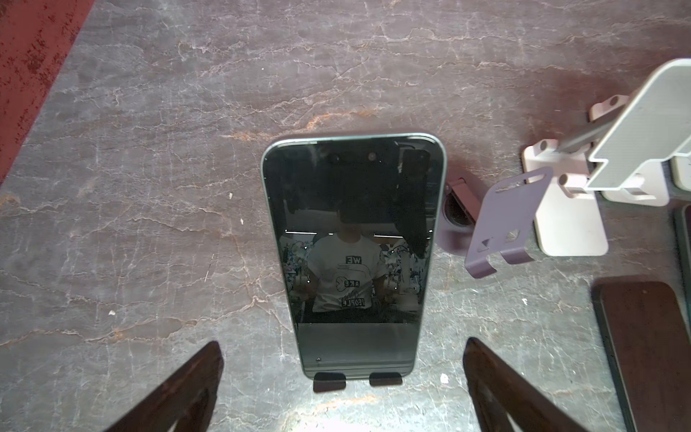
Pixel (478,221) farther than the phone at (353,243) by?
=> 0.08 metres.
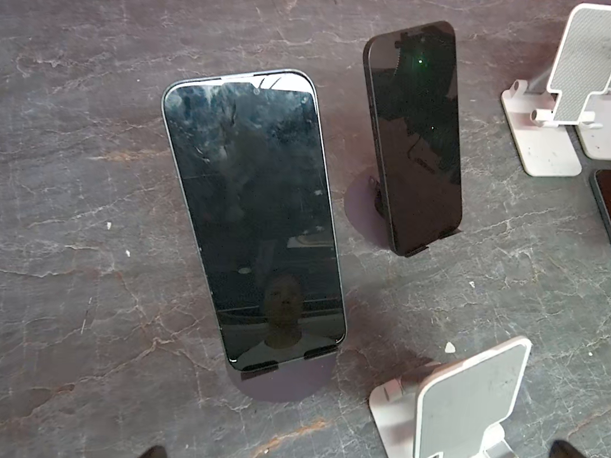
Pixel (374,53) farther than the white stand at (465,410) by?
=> 0.05 metres.
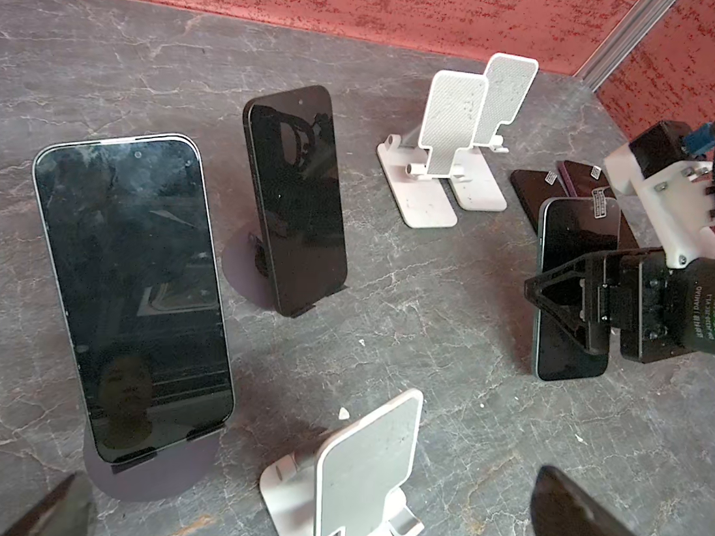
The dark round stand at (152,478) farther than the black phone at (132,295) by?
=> 0.07 metres.
